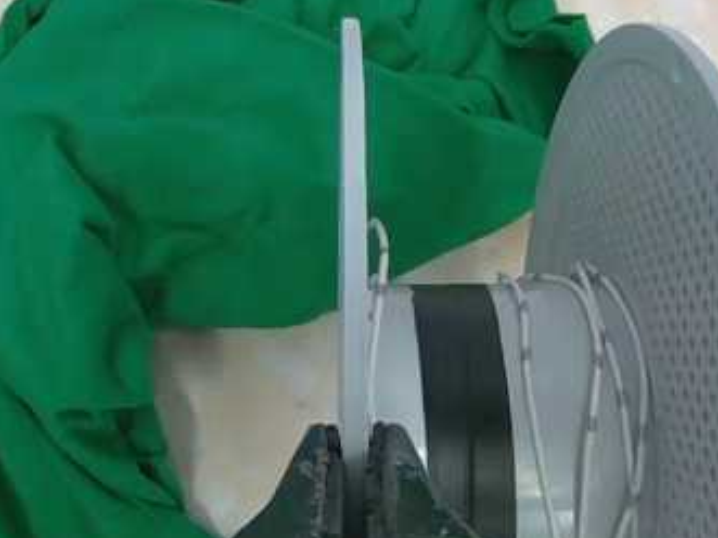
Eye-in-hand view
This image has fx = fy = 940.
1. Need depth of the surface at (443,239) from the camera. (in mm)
364
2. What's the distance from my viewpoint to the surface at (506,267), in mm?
390
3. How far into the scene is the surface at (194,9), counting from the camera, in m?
0.34
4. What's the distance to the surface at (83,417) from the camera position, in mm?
291
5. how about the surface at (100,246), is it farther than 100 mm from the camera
Yep.
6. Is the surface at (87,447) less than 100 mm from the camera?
Nope.
